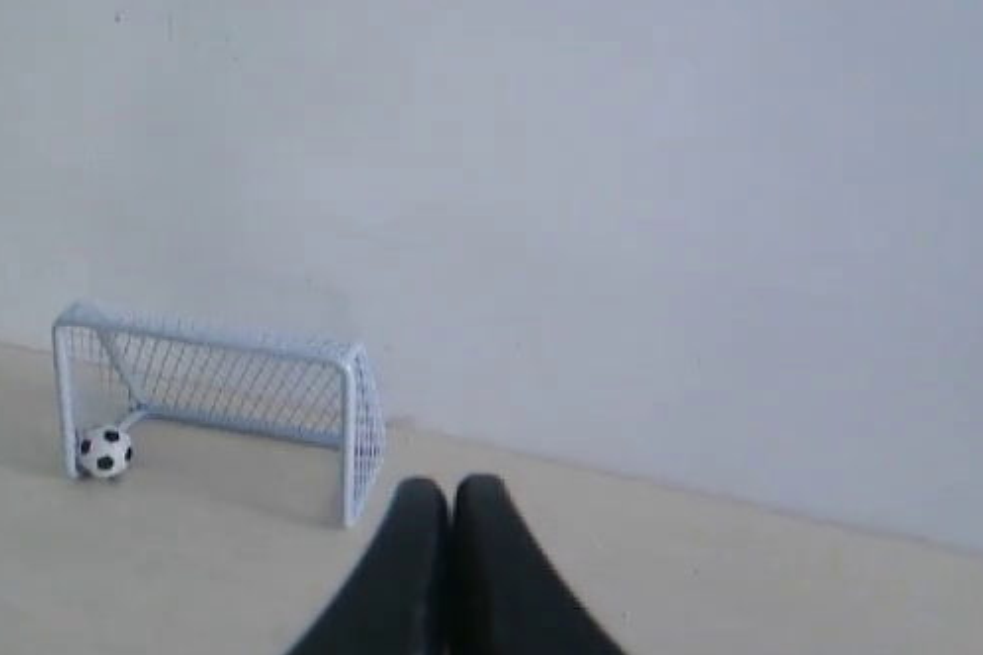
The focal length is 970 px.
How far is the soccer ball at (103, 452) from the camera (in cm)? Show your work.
Actual size ~ 3.5 cm
Opposite edges: (78, 452), (131, 452)
Size in the image = 131 - 78 = 53 px
Distance = focal length * actual size / size in the image = 970 * 3.5 / 53 = 64.1 cm
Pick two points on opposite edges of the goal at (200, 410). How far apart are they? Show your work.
Actual size ~ 21.7 cm
Opposite edges: (57, 388), (383, 439)
Size in the image = sqrt((383 - 57)**2 + (439 - 388)**2) = 330 px
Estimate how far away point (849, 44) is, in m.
0.550
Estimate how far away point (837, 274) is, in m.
0.603
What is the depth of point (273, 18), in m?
0.648
